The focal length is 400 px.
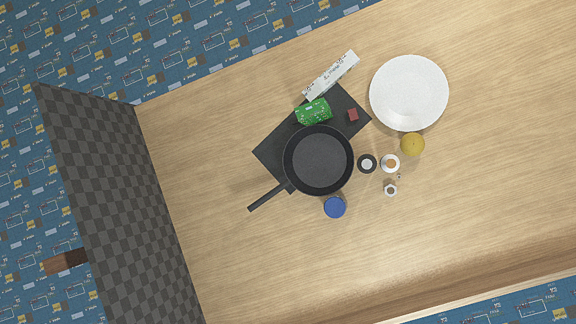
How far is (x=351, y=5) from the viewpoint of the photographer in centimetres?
202.6

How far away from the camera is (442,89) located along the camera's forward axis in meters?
1.29

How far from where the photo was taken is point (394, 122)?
131.9 cm

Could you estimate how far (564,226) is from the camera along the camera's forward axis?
1.24 metres

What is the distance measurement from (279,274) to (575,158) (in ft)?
3.31

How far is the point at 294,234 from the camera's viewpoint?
1.40m

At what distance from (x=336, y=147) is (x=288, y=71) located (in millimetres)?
312

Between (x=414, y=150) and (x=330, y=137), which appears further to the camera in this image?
(x=330, y=137)

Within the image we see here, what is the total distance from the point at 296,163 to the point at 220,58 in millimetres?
1025

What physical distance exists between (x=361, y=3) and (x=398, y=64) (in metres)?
0.84

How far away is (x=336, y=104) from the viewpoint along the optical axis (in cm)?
136.9

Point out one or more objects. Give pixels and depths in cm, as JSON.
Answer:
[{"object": "bottle", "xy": [389, 163], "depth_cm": 118.6}, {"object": "block", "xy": [353, 115], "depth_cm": 134.0}, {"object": "pan", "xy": [314, 163], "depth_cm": 138.1}, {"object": "box", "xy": [331, 76], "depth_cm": 133.2}]

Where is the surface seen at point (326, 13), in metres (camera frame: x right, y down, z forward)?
(0.194, -0.751, 2.050)

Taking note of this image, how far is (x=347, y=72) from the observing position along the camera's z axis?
1.35m

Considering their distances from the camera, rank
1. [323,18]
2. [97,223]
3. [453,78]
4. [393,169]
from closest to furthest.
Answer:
[97,223], [393,169], [453,78], [323,18]

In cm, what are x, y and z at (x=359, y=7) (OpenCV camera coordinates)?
(35.5, -77.3, 201.9)

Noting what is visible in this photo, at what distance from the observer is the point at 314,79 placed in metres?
1.38

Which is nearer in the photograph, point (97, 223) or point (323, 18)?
point (97, 223)
